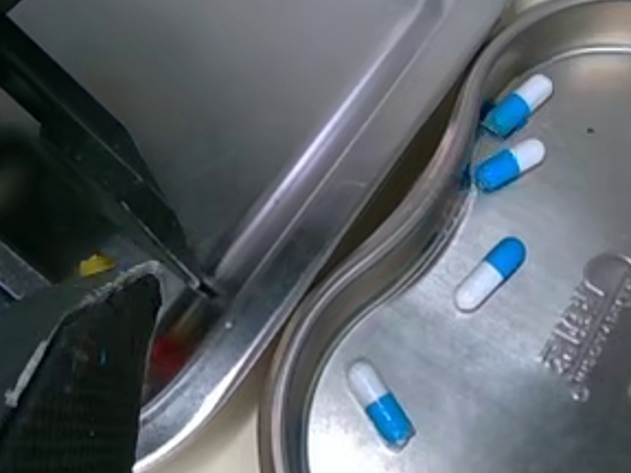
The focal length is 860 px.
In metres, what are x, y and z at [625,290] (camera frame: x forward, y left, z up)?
(0.210, -0.078, -0.013)

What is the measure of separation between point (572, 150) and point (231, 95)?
3.73 inches

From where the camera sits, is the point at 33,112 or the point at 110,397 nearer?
the point at 110,397

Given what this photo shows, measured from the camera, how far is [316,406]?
0.196 metres

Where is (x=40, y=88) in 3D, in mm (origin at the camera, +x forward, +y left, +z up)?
(197, 62, 33)

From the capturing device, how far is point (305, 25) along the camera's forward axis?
247 mm

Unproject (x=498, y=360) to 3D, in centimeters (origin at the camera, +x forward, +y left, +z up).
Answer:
(20.4, -4.4, -3.0)

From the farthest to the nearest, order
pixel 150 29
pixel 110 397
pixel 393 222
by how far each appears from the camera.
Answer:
pixel 150 29, pixel 393 222, pixel 110 397

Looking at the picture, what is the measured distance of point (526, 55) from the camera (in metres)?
0.225

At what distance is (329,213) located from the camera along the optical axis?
0.657ft

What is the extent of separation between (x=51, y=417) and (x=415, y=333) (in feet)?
0.464

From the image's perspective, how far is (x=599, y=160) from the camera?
0.733 ft

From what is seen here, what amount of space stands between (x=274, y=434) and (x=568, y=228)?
9.3cm

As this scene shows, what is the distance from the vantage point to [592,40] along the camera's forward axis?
22.5 centimetres

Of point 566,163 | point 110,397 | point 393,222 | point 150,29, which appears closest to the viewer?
point 110,397

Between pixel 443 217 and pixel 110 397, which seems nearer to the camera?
pixel 110 397

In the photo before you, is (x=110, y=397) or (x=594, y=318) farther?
(x=594, y=318)

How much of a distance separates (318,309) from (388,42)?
3.49 inches

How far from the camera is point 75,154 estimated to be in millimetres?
203

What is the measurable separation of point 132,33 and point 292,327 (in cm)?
10.8

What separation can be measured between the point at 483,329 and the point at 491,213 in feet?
0.102

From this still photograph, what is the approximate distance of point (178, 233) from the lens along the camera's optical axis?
210mm

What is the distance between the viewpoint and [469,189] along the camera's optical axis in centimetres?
21.9
